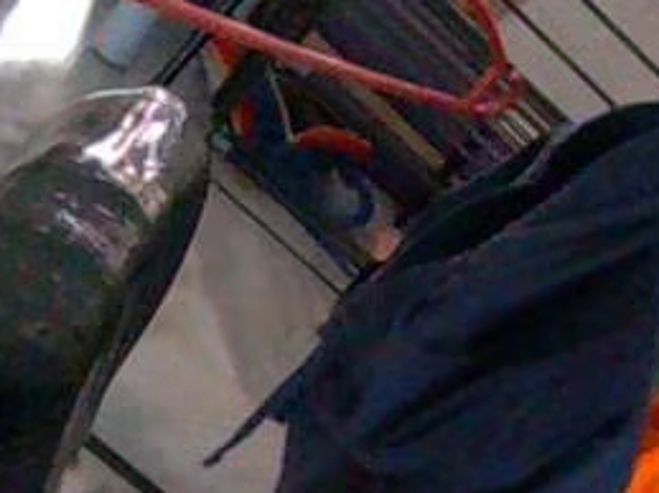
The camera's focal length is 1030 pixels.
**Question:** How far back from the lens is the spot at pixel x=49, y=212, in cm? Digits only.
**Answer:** 7.2

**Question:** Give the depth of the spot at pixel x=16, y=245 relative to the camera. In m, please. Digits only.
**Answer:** 0.068

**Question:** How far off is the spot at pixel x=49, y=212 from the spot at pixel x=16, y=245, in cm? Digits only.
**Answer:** 0.5

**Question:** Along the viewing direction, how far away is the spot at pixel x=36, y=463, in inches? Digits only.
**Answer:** 2.7

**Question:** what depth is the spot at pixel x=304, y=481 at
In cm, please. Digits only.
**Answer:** 67.1

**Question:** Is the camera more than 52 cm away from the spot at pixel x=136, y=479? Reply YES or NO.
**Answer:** YES.

